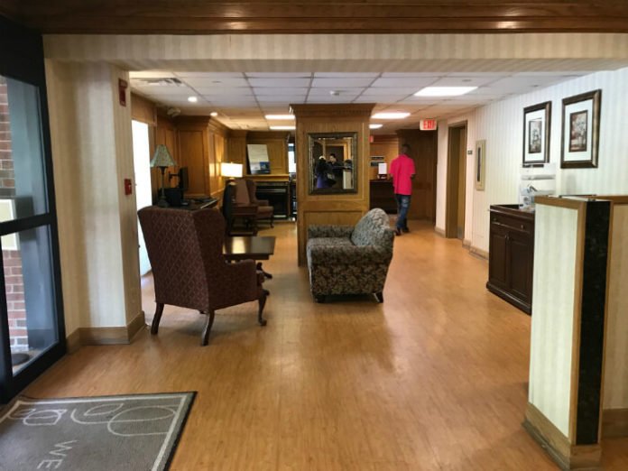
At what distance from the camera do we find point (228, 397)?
3059 mm

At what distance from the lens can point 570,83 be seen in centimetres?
512

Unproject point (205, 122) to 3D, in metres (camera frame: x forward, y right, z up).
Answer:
(8.38, -1.80, 1.88)

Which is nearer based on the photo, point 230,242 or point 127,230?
point 127,230

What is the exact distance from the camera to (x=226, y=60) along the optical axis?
356 centimetres

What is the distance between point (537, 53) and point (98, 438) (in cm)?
366

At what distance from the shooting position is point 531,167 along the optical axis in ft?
19.5

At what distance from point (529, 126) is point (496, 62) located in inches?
106

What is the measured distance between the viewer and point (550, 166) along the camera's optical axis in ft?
17.9

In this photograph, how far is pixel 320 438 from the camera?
2590 mm

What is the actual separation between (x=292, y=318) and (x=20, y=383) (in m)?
2.22

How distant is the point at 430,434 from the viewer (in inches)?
104

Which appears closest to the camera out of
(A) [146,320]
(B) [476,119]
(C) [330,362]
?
(C) [330,362]

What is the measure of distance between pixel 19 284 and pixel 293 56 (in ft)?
7.77

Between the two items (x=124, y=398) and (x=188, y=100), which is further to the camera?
(x=188, y=100)

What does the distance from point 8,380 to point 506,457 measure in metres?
2.79

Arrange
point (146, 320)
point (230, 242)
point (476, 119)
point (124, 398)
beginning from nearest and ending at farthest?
point (124, 398) < point (146, 320) < point (230, 242) < point (476, 119)

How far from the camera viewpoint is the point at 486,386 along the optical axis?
320cm

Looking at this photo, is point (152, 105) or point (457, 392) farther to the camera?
point (152, 105)

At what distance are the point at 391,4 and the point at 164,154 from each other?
367 centimetres

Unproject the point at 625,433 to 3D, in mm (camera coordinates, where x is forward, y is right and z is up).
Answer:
(2578, 1592, -1011)

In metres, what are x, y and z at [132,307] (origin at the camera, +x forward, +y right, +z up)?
(4.12, -1.48, -0.59)

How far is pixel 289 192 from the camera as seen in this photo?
1218 centimetres
